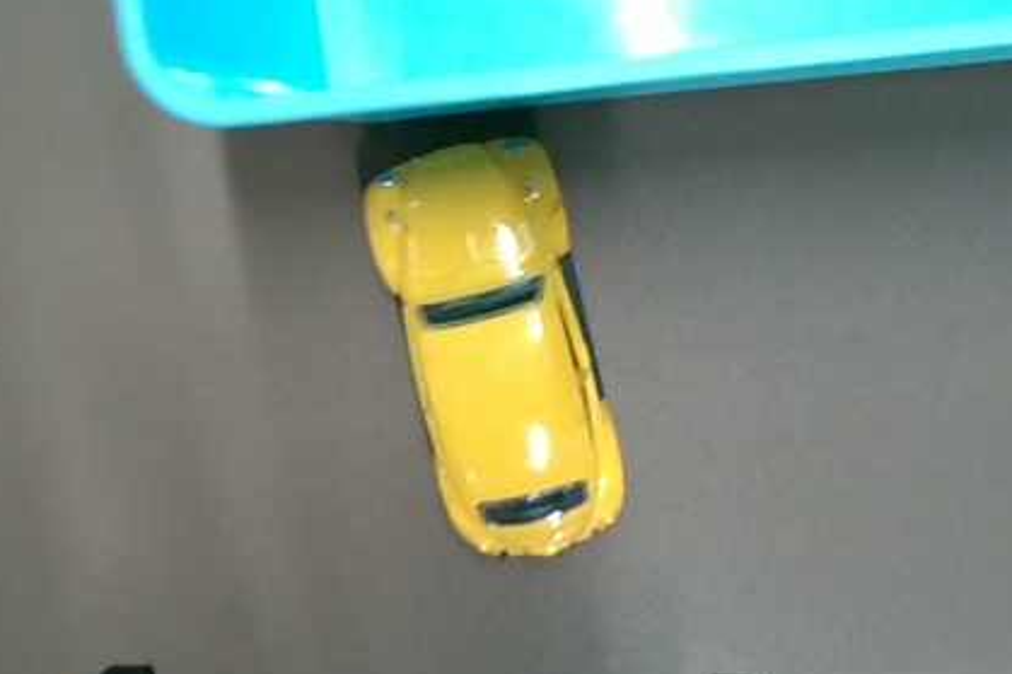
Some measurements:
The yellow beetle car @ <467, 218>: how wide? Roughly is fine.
The yellow beetle car @ <467, 218>: about 4 cm.
